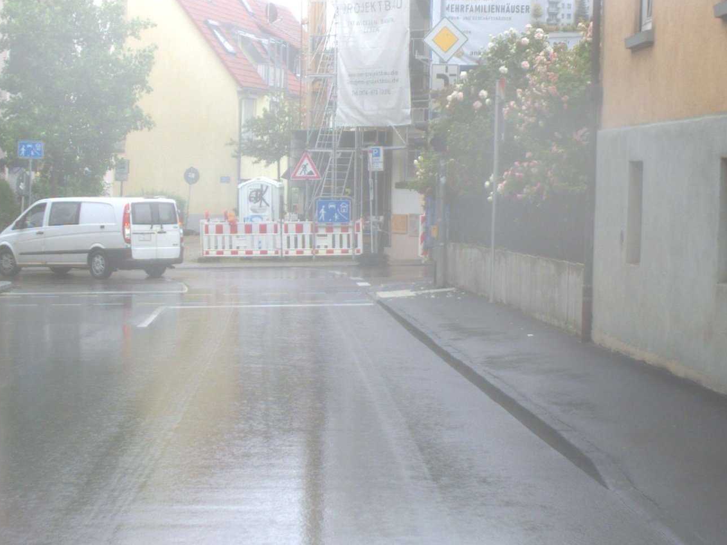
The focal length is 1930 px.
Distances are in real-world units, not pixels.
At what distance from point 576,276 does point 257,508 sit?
1244 centimetres

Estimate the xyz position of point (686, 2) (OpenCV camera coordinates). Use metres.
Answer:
(2.72, -2.26, 16.30)

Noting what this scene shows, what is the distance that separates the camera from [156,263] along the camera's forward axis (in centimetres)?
4340

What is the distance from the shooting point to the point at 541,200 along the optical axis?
2472 cm

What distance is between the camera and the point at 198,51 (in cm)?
7677

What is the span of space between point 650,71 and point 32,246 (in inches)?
1177

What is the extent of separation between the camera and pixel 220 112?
76.7 m

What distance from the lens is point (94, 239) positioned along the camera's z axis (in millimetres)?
44123

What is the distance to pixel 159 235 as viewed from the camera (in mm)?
42953

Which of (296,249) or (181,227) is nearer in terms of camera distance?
(181,227)

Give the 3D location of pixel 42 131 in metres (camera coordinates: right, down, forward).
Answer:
(-9.07, -3.96, 54.20)

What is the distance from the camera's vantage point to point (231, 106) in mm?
76587

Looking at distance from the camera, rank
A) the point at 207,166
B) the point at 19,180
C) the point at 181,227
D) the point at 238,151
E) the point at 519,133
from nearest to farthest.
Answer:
the point at 519,133
the point at 181,227
the point at 19,180
the point at 207,166
the point at 238,151

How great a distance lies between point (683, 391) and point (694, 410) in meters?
1.38

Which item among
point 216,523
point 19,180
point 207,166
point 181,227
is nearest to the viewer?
point 216,523

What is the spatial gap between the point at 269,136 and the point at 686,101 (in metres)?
63.4

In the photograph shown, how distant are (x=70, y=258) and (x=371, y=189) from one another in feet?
32.2

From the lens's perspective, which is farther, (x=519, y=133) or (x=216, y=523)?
(x=519, y=133)

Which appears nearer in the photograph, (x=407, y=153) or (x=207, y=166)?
(x=407, y=153)

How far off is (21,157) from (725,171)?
165ft

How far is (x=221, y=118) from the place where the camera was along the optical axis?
252 ft

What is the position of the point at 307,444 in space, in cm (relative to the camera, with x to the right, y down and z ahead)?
(-148, 452, 5104)

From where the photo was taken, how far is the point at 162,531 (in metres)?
9.31
